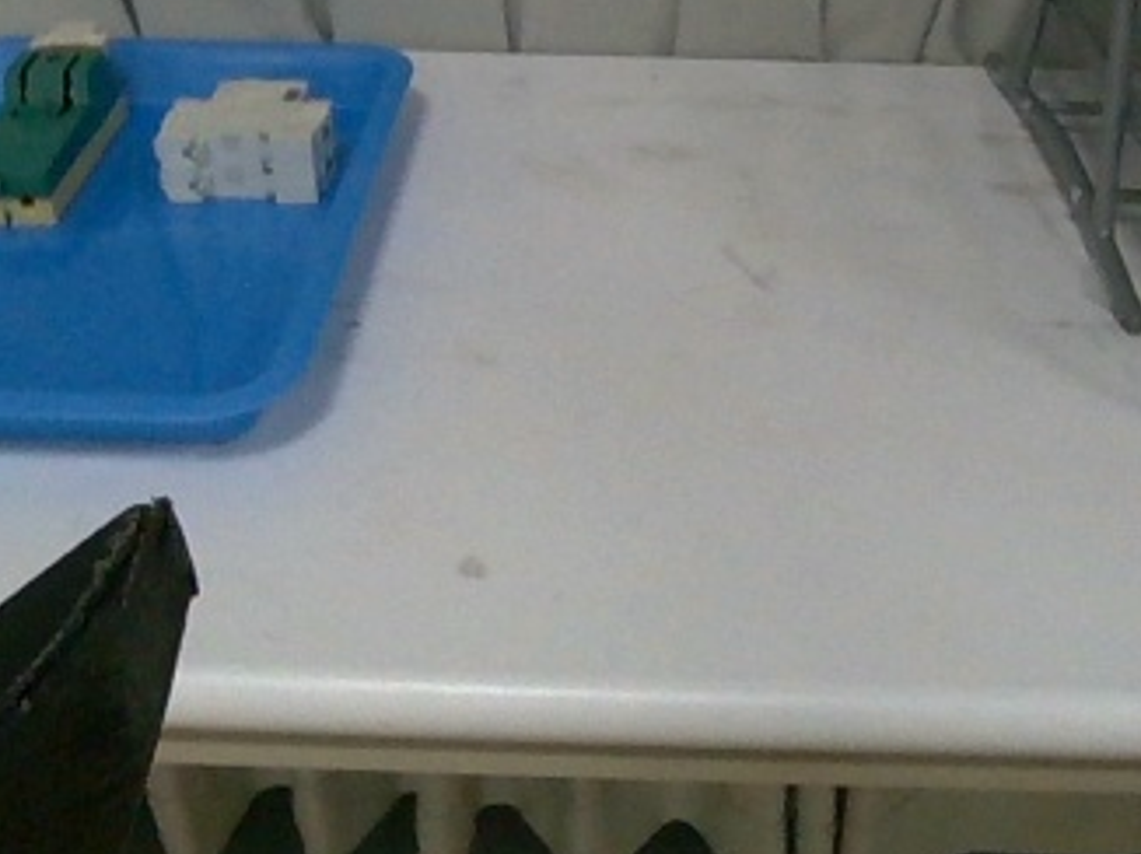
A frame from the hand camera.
**the white terminal block at (246, 141) how wide
Measure in mm. A rough figure will do.**
83 millimetres.

**Checking: how far is the white terminal block at (246, 141) from my camera right now (mm)? A rough figure will do.**
645 millimetres.

